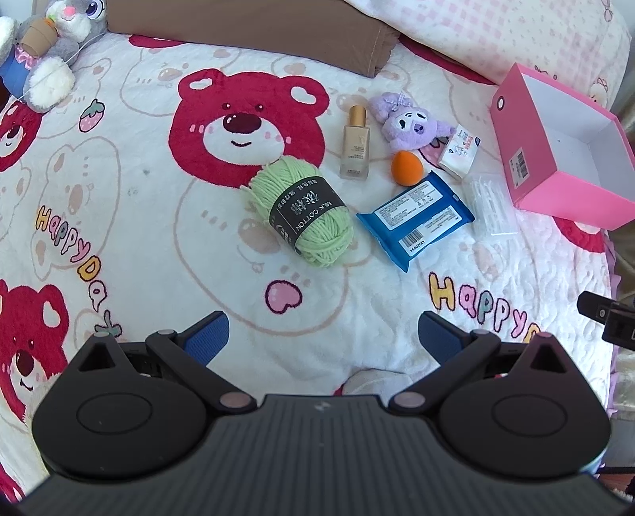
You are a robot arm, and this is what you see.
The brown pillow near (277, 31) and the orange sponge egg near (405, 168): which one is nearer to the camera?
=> The orange sponge egg
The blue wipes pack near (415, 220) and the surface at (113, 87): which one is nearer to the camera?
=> The blue wipes pack near (415, 220)
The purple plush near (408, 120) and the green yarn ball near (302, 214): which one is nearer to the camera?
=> The green yarn ball
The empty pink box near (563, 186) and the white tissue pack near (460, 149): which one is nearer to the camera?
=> The empty pink box
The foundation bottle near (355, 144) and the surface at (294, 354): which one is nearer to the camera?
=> The surface at (294, 354)
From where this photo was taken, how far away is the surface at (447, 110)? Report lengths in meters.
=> Roughly 0.404 m
